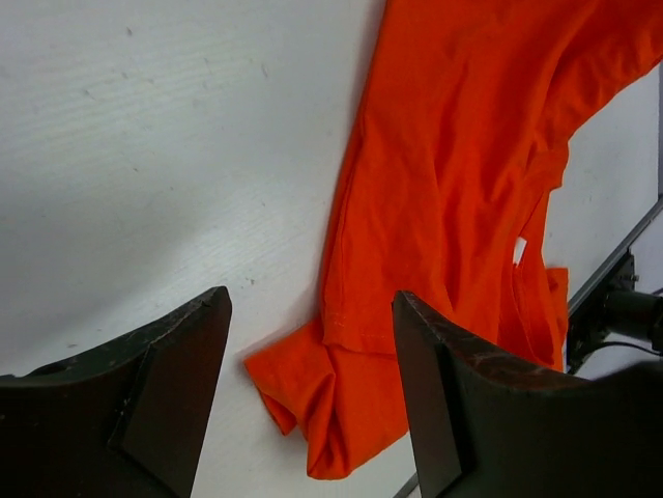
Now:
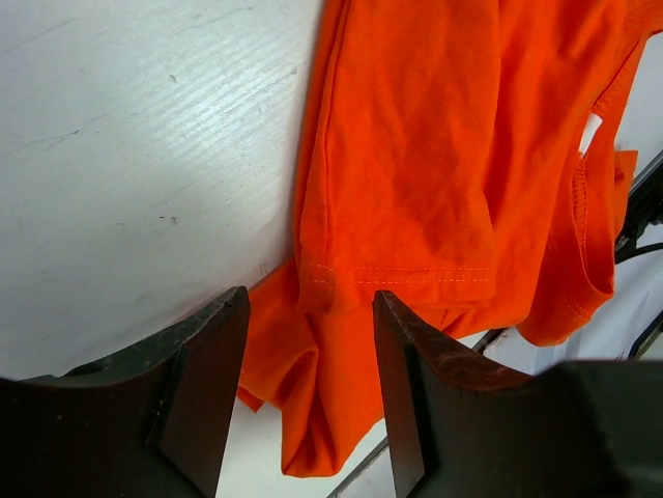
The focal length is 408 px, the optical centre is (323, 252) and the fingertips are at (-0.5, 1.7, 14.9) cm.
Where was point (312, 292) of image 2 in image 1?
[332, 330]
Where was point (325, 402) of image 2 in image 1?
[340, 414]
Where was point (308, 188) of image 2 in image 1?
[330, 268]
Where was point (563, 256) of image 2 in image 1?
[513, 339]
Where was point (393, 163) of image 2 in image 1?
[381, 258]
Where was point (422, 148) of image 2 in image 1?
[398, 249]
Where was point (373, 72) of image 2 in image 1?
[367, 204]
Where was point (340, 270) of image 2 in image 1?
[349, 323]
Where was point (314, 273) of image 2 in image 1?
[334, 318]
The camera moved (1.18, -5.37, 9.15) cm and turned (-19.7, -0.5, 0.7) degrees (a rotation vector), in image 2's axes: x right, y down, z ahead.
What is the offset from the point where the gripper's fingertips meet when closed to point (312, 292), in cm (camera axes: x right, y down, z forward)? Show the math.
In image 1: (332, 330)
Lens distortion: small
Without the rotation = (332, 330) rotated by (19.7, 0.5, -0.7) degrees = (336, 188)
Parallax in y = 188 − 292 = -104 px
Pixels from centre = 188 − 252 = -64 px
Depth = (focal length × move down − pixels from centre × move ahead) / parallax = (408 × (-5.37) − (-64) × 9.15) / (-104) = (-2190.96 − (-585.6)) / (-104) = -1605.36 / (-104) = 15.4 cm
Right of the camera = (x − centre x) × depth / focal length = (312 − 323) × 15.4 / 408 = -0.4 cm
Down from the camera = (y − centre y) × depth / focal length = (292 − 252) × 15.4 / 408 = 1.5 cm
From the fingertips = (right, down, depth) − fingertips = (-0.4, 1.5, 15.4) − (-0.5, 1.7, 14.9) = (0.1, -0.2, 0.5) cm
Would closing now pinch that exact spot? yes
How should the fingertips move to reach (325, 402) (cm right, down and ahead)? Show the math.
In image 1: (340, 414)
Lens distortion: small
Without the rotation = (340, 414) rotated by (19.7, 0.5, -0.7) degrees = (343, 266)
Parallax in y = 266 − 402 = -136 px
Pixels from centre = 266 − 252 = 14 px
Depth = (focal length × move down − pixels from centre × move ahead) / parallax = (408 × (-5.37) − 14 × 9.15) / (-136) = (-2190.96 − 128.1) / (-136) = -2319.06 / (-136) = 17.1 cm
Right of the camera = (x − centre x) × depth / focal length = (325 − 323) × 17.1 / 408 = 0.1 cm
Down from the camera = (y − centre y) × depth / focal length = (402 − 252) × 17.1 / 408 = 6.3 cm
From the fingertips = (right, down, depth) − fingertips = (0.1, 6.3, 17.1) − (-0.5, 1.7, 14.9) = (0.6, 4.6, 2.2) cm
Would closing now pinch that exact spot? no
